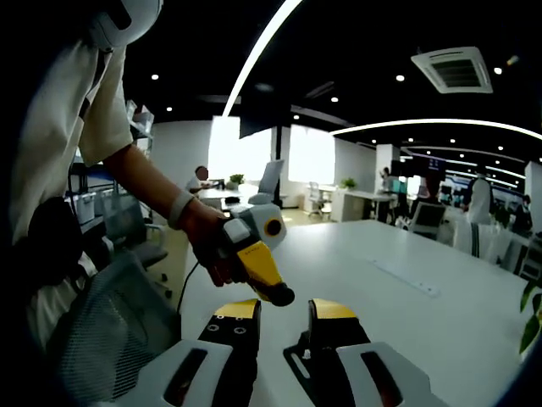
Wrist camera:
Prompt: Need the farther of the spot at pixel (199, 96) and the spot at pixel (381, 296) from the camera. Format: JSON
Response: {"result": "spot at pixel (199, 96)"}

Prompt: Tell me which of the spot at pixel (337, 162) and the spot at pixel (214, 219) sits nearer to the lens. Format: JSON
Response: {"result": "spot at pixel (214, 219)"}

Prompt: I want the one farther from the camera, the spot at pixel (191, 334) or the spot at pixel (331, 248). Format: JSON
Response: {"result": "spot at pixel (331, 248)"}

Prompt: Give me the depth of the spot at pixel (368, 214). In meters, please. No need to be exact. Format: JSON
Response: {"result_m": 4.51}

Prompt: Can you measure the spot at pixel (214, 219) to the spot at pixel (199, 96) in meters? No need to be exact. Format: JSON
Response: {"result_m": 4.27}

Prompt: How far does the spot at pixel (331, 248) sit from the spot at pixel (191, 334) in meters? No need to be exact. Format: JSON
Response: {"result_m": 0.58}

